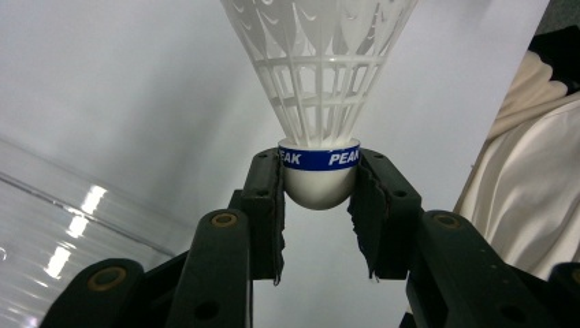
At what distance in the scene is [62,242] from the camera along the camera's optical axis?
22.2cm

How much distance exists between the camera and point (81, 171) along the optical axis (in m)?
0.225

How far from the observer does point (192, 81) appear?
0.781 ft

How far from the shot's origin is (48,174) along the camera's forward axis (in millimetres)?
221

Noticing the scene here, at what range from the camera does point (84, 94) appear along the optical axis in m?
0.226

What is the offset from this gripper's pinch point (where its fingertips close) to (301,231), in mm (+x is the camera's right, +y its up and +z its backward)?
(0, -49, -136)

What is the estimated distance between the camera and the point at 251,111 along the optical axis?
0.802ft

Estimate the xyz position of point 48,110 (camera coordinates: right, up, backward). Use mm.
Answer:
(-182, 41, -222)

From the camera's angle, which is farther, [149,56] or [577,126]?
[577,126]

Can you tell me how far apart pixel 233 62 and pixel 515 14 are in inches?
10.55

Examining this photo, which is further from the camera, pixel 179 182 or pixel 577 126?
pixel 577 126

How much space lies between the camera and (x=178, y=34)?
237 millimetres

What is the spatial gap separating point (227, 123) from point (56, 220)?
0.147m

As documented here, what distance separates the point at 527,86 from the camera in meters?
0.334

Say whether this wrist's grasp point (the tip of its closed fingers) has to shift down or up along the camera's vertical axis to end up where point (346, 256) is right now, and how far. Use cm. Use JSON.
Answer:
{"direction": "down", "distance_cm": 7.2}

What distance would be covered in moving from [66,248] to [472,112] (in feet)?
1.178

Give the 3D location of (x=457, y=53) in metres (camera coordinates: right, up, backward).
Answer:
(0.154, 0.101, -0.271)

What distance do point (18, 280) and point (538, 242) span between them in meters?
0.446

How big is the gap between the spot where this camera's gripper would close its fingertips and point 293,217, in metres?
0.140

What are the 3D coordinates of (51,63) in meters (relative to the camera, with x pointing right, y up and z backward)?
(-0.181, 0.076, -0.223)

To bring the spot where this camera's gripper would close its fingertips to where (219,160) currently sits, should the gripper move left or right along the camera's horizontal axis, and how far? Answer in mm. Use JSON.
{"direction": "left", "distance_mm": 67}

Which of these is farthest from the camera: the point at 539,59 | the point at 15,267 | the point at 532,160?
the point at 539,59

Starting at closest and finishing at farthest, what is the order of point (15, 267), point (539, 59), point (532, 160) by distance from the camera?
point (15, 267) < point (532, 160) < point (539, 59)

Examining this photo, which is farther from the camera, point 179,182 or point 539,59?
point 539,59

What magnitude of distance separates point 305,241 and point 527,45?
0.279 metres

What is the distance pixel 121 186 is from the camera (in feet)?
0.751

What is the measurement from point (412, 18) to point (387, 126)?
10.1 cm
